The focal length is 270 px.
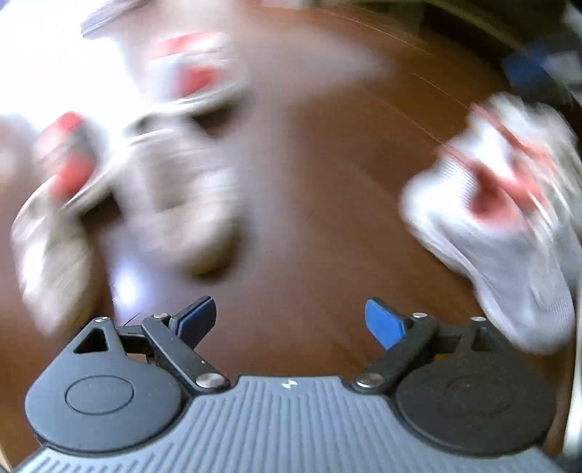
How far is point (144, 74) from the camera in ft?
1.438

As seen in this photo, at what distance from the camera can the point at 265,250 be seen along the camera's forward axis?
0.265m

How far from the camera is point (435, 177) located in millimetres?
300

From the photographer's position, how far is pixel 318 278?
253mm

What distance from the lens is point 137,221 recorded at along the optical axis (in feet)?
0.926

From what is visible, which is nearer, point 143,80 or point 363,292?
point 363,292

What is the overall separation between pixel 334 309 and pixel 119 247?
24.4 cm

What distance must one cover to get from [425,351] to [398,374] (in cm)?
2.2

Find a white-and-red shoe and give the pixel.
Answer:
(502, 218)

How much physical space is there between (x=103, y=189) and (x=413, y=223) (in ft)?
1.208

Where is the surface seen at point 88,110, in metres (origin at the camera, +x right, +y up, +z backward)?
(-0.428, 0.274, -0.402)

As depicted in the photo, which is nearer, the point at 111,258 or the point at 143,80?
the point at 111,258

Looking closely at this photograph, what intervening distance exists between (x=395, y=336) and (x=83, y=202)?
36.8 centimetres

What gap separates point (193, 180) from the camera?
255mm

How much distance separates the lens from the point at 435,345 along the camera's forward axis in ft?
0.283

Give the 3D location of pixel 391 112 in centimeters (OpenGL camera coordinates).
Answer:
(14.6, 18.9, -35.1)

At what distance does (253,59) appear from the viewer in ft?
1.394
